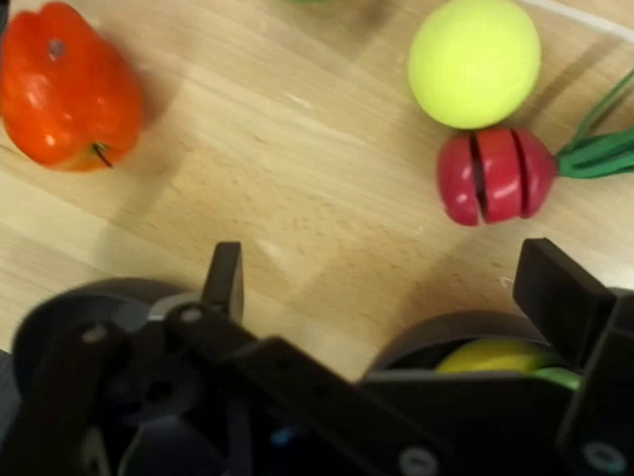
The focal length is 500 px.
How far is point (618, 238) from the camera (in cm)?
28.7
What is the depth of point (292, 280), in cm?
34.9
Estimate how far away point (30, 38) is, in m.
0.247
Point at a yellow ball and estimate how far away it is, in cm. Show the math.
Position in the image: (476, 48)
Edge pixels: (408, 64), (539, 64)
Size in the image = 539 − 408 = 131 px
Physical size ≈ 5.9 cm
Depth = focal length × physical size ÷ size in the image = 500 × 5.9 ÷ 131 = 22.5 cm
